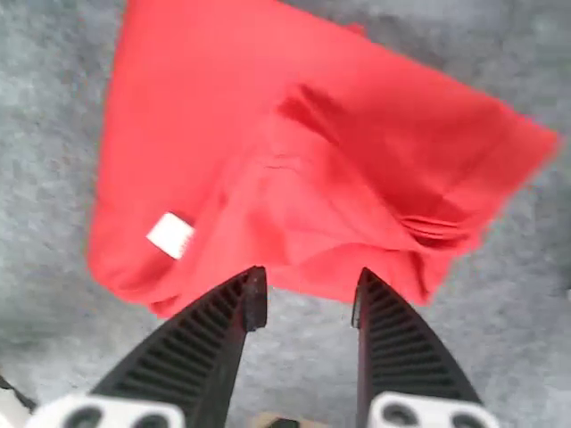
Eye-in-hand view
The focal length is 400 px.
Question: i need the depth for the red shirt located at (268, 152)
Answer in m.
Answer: about 0.181 m

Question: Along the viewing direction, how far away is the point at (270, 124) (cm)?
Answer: about 17.8 cm

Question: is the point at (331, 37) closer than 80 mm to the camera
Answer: no

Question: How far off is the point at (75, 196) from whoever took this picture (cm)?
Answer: about 20.6 cm

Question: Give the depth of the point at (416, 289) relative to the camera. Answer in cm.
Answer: about 20.6 cm

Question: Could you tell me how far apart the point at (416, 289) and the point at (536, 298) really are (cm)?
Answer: about 6.9 cm

